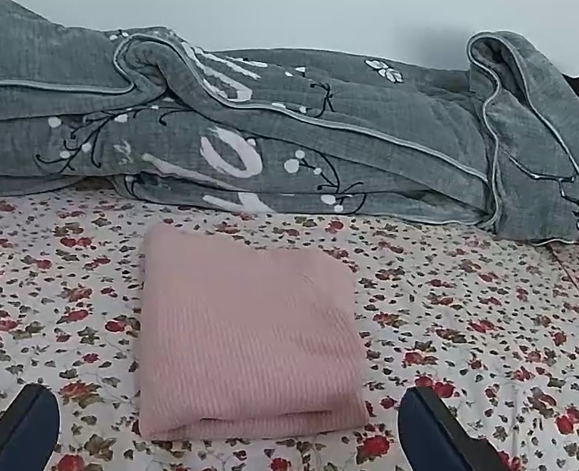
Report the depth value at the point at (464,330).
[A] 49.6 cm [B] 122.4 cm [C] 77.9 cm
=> [A]
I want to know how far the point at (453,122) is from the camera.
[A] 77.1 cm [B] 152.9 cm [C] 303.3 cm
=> [A]
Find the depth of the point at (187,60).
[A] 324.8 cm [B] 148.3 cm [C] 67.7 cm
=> [C]
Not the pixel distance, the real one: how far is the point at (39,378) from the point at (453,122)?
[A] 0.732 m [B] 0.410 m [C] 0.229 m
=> [A]
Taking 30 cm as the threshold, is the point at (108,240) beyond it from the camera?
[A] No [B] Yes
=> [B]
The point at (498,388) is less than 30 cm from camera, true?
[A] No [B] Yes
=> [A]
